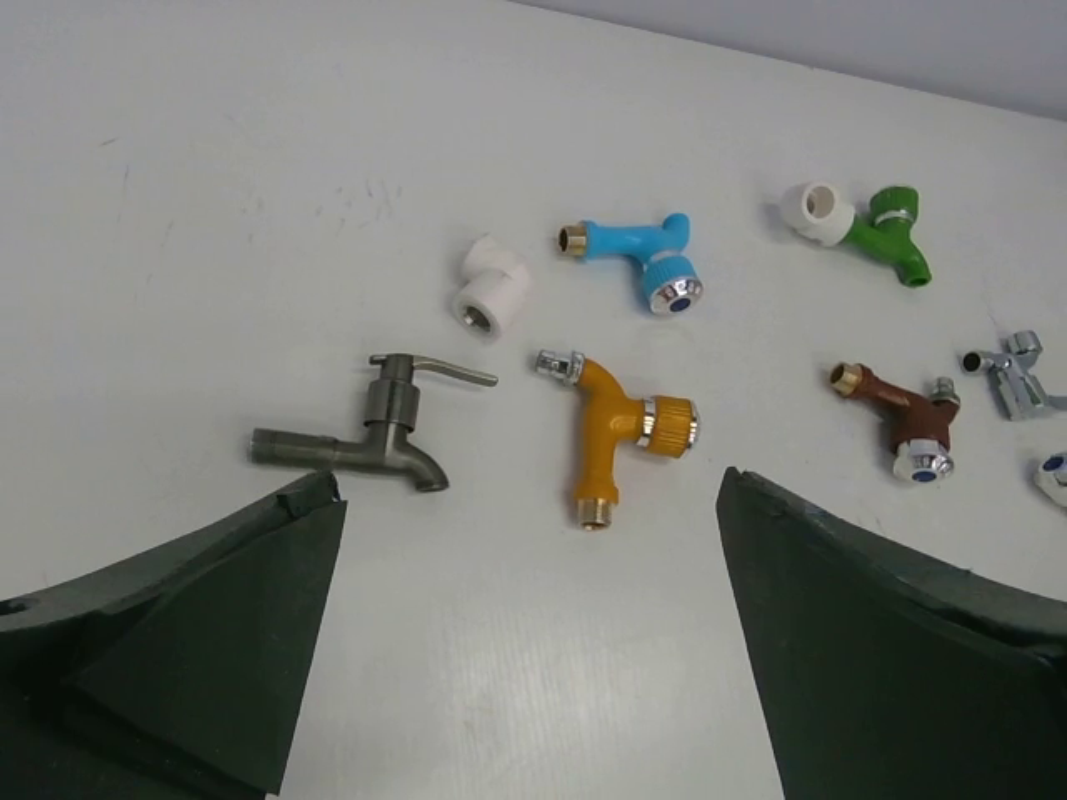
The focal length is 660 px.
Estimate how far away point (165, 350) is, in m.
0.362
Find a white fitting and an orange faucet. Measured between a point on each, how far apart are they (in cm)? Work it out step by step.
White fitting: pixel (487, 304), depth: about 39.4 cm
Orange faucet: pixel (661, 424), depth: about 39.5 cm
Gap in the image plane: about 12.7 cm
Depth gap = 39.5 - 39.4 = 0.1 cm
Straight-line distance = sqrt(gap in the image plane^2 + depth gap^2) = sqrt(12.7^2 + 0.1^2) = 12.7 cm
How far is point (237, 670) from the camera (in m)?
0.098
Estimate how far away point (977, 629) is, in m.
0.064
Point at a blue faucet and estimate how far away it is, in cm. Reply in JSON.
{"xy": [672, 287], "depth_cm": 44.2}
